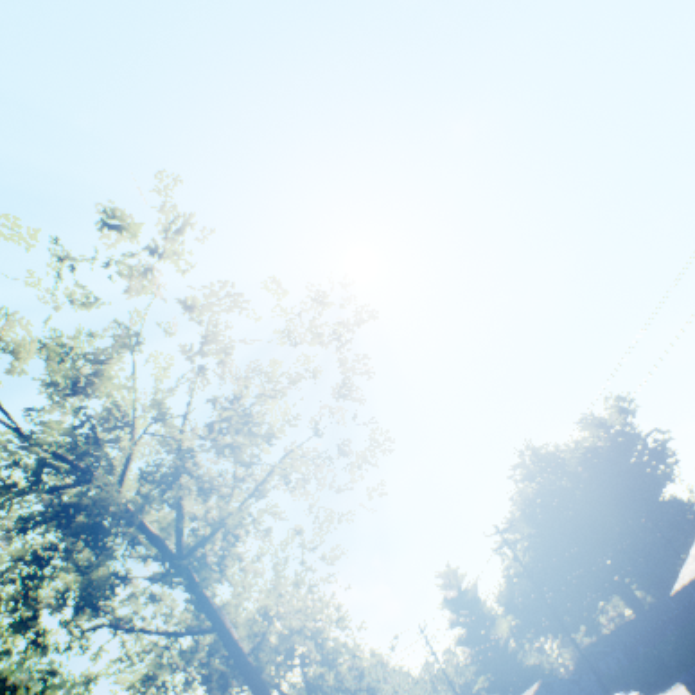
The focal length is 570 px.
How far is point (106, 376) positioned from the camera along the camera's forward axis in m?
17.9

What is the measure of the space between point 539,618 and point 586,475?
20.8 m

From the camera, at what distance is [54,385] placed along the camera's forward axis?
60.5 feet

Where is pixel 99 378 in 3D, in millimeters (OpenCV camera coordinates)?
(-6939, 1101, 17853)

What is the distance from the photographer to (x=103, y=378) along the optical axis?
58.6 ft

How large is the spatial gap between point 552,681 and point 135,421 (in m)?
46.0

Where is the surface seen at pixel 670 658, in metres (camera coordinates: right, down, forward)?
(25.90, 24.96, 39.79)

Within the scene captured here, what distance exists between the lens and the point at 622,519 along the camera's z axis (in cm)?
6006

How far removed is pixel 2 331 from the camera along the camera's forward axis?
19.8m

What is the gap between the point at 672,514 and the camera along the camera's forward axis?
6179cm

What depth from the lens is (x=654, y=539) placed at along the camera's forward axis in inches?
2655

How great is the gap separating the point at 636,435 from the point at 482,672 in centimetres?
3688

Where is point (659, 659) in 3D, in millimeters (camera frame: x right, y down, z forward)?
(27707, 27785, 44149)

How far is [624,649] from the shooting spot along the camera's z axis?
53684 millimetres

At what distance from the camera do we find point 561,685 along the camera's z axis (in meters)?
45.9

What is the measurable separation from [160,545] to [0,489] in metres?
4.69

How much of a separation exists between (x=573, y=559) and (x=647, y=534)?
42.8 ft
